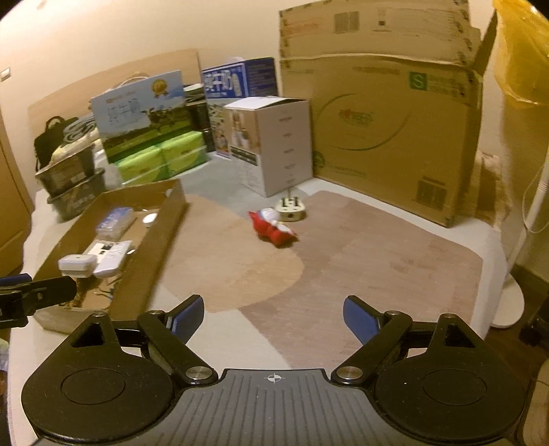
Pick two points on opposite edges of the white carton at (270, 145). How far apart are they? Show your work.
Real span ≈ 18.4 cm
Edge pixels: (227, 149), (312, 143)
Span in pixels = √((312 - 227)² + (149 - 143)²) = 85 px
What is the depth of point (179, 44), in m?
1.44
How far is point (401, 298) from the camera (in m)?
0.29
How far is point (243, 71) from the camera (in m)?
0.49
